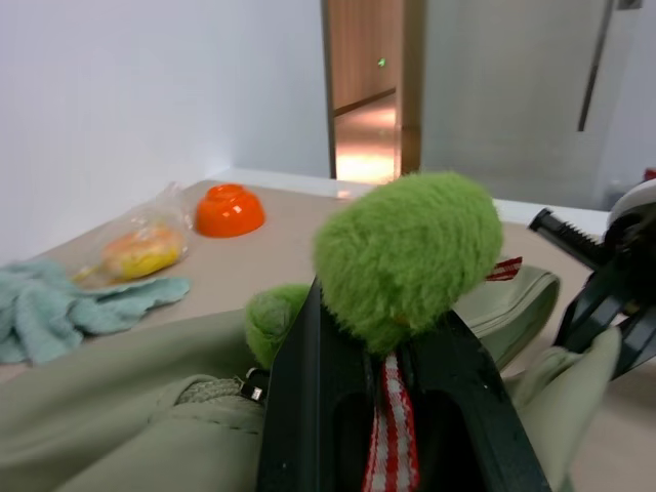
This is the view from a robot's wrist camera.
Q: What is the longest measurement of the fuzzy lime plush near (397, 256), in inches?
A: Around 1.4 in
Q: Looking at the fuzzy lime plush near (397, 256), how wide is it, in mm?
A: Around 24 mm
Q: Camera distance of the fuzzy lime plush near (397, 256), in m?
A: Around 0.064 m
